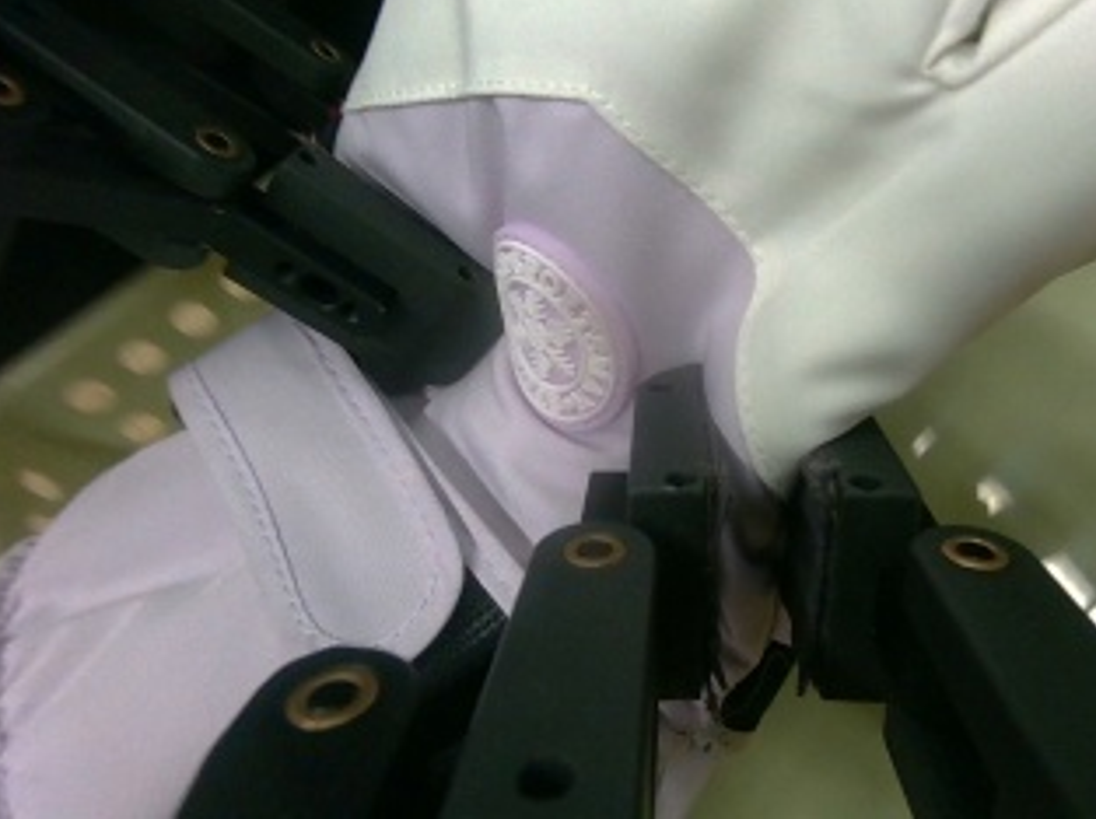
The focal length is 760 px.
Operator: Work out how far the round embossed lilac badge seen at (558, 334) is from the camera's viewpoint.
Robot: It's about 9 cm away.
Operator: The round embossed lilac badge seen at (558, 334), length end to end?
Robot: I'd say 2 cm.
